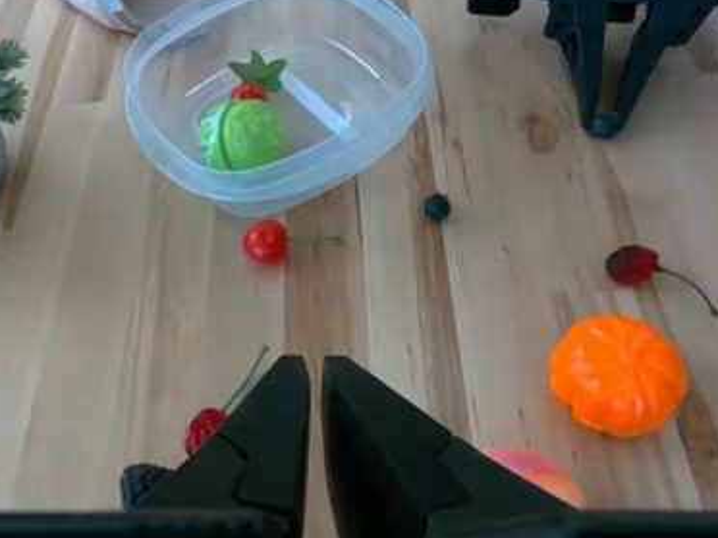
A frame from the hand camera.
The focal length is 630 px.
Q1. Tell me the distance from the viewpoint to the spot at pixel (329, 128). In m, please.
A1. 0.404 m

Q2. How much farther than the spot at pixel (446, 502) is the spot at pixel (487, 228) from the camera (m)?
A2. 0.296 m

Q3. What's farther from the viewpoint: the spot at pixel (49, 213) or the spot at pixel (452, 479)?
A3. the spot at pixel (49, 213)

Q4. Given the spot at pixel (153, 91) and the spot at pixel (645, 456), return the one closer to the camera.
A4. the spot at pixel (645, 456)

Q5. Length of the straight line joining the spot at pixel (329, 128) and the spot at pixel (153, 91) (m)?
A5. 0.138 m

